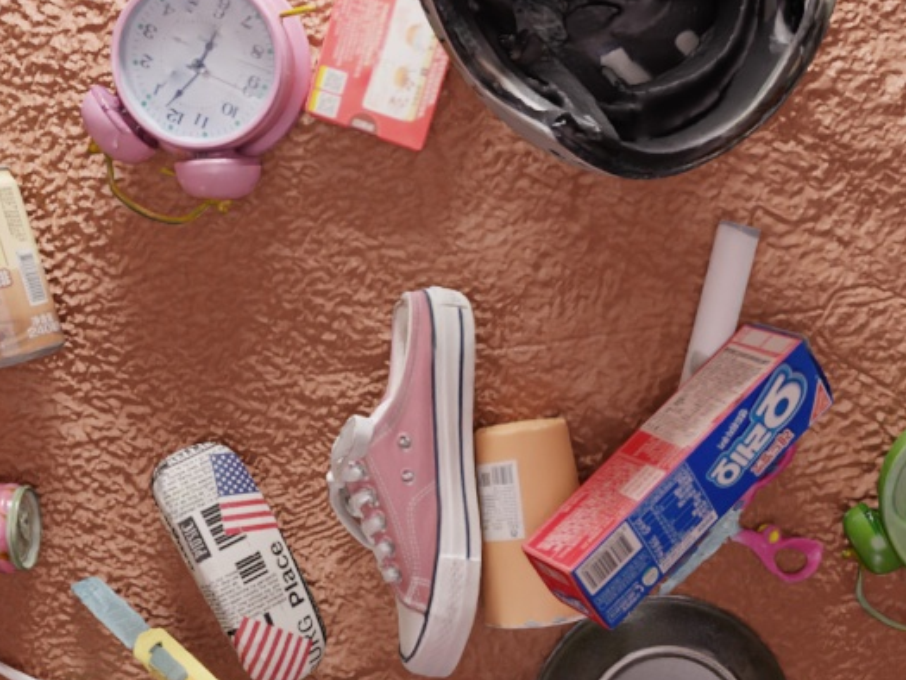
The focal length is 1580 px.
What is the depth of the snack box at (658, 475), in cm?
94.8
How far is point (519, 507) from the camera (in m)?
0.954
